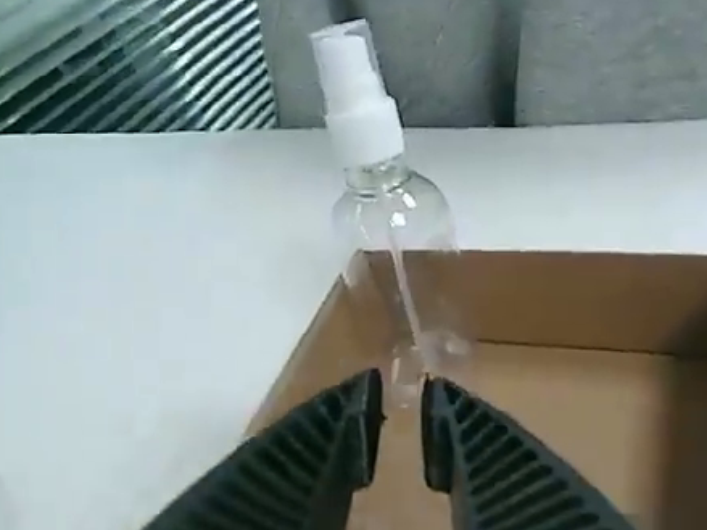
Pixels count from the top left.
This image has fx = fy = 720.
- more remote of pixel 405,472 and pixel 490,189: pixel 490,189
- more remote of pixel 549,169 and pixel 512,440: pixel 549,169
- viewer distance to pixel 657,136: 0.388 m
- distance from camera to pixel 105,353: 0.390 m
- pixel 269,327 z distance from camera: 0.368 m
